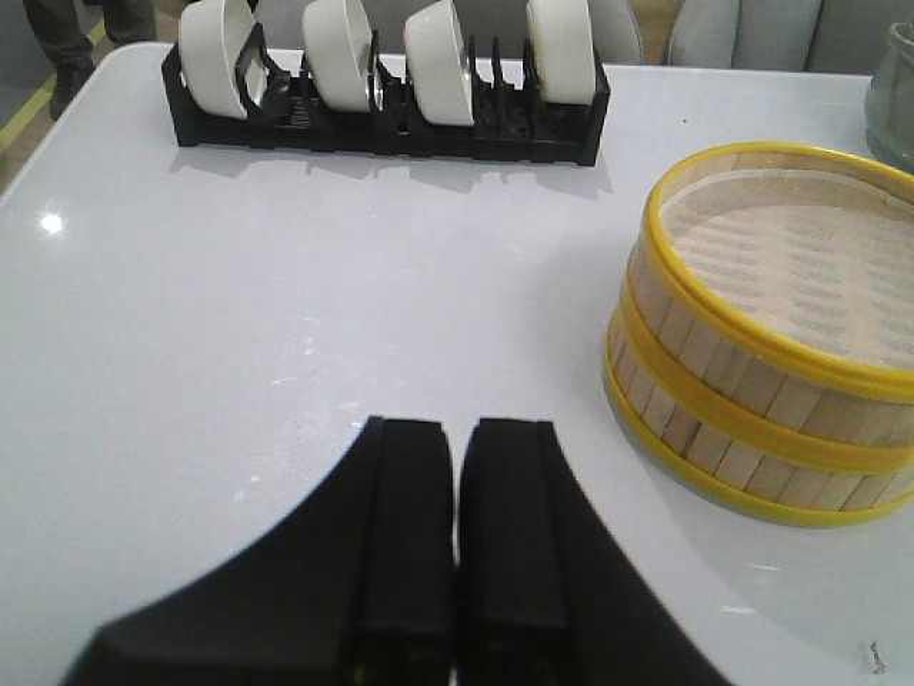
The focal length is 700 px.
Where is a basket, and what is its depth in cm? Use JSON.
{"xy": [760, 342], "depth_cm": 34.3}
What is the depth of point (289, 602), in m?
0.07
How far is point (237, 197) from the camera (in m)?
0.62
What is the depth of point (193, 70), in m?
0.63
